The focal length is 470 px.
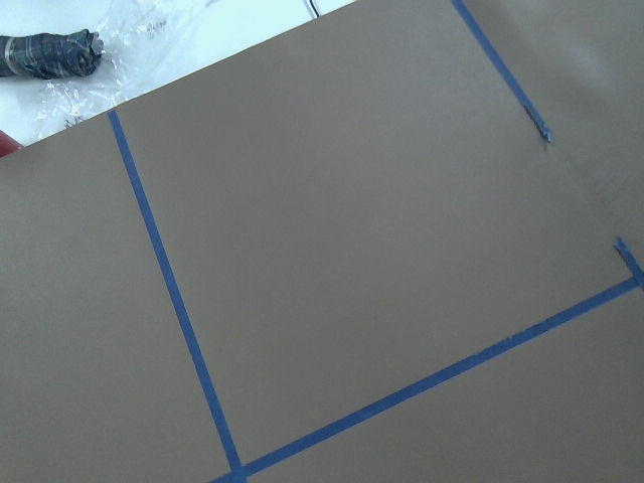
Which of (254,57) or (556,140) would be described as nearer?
(556,140)

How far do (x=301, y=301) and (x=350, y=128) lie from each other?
19.0cm

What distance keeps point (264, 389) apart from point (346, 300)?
0.111 metres

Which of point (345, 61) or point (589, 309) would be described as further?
point (345, 61)

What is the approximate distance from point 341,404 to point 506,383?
0.482ft

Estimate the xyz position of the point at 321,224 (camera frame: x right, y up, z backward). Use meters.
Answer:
(-0.001, 0.019, -0.467)

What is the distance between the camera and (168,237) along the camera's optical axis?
0.475 meters

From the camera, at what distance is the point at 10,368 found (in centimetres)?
45.0

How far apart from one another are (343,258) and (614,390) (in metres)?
0.264

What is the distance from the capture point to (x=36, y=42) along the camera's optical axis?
0.624 meters

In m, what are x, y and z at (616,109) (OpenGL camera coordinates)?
(0.301, 0.138, -0.477)

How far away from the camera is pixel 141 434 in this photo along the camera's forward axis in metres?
0.425

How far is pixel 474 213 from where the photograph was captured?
45.8 cm

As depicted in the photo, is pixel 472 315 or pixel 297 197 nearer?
pixel 472 315

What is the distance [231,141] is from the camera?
50.0cm

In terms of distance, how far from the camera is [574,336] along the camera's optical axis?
1.378 feet

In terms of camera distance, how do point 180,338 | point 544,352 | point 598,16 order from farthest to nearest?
point 598,16 > point 180,338 > point 544,352

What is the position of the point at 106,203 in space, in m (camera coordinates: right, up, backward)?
(-0.227, 0.042, -0.491)

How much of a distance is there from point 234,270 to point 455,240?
21.6cm

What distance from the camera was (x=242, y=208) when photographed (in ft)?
1.567

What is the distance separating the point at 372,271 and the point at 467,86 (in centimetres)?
22.6

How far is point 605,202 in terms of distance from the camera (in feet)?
1.481

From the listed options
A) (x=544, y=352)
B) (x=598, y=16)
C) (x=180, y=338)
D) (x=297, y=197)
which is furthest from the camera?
(x=598, y=16)
